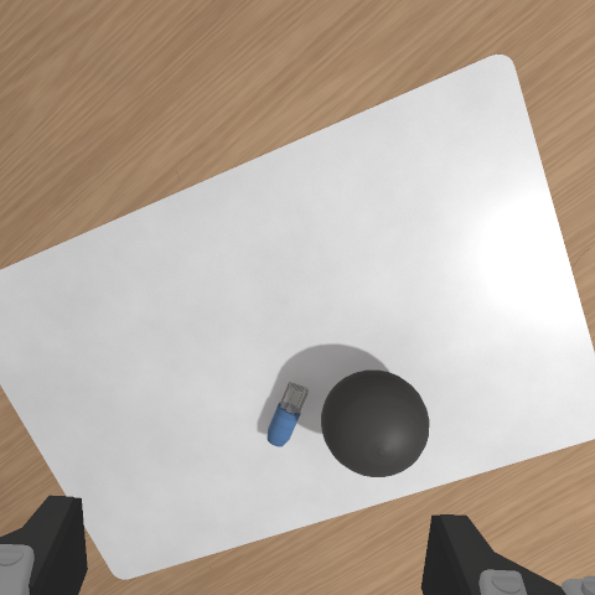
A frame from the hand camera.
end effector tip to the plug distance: 8.8 inches
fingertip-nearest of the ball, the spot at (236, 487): the ball
